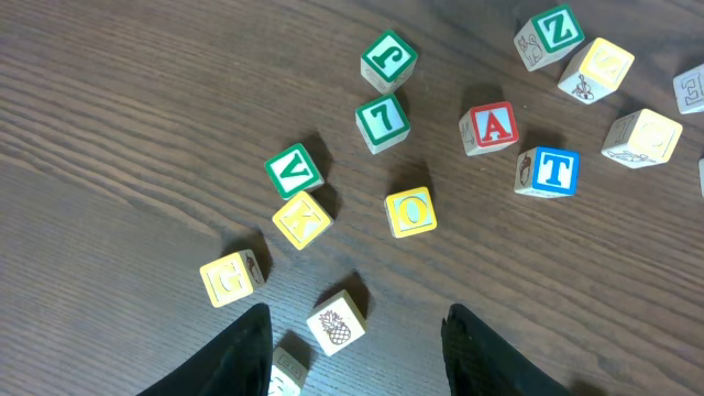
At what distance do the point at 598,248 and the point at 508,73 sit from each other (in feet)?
0.50

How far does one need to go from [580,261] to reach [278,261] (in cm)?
22.9

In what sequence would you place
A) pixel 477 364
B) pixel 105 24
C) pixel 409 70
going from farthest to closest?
pixel 105 24
pixel 409 70
pixel 477 364

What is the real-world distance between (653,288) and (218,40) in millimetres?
389

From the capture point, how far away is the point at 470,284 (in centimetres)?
26.9

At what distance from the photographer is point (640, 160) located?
0.832 ft

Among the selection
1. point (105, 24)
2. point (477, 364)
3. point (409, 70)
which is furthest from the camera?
point (105, 24)

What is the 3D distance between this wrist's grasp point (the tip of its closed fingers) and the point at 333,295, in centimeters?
18.1

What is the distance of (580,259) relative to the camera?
269 mm

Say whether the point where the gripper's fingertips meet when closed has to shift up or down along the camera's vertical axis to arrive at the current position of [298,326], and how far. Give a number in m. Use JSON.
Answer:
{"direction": "down", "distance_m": 0.063}

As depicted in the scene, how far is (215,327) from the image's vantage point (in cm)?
27.2

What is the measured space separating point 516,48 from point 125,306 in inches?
14.42

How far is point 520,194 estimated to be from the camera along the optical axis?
0.27 metres

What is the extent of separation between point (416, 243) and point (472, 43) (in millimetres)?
165

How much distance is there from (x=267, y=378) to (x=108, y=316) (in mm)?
253

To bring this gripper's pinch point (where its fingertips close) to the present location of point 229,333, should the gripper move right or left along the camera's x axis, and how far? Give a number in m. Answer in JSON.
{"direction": "left", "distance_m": 0.026}

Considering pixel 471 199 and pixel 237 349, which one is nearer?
pixel 237 349

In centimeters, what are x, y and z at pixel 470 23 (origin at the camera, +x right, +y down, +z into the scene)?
(9.2, -14.0, 28.4)

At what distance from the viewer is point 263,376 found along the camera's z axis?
0.09m

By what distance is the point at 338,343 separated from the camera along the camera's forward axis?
23.9cm

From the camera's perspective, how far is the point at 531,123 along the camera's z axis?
0.28 meters

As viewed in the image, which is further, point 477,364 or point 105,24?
point 105,24

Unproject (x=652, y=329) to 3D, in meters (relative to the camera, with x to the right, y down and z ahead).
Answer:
(0.223, 0.098, 0.264)

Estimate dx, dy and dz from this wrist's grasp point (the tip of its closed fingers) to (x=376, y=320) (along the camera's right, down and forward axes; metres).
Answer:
(0.018, 0.058, 0.174)

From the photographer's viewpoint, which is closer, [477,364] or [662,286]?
[477,364]

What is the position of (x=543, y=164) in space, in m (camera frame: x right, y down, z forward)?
(0.130, -0.023, 0.244)

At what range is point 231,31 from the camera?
0.29 meters
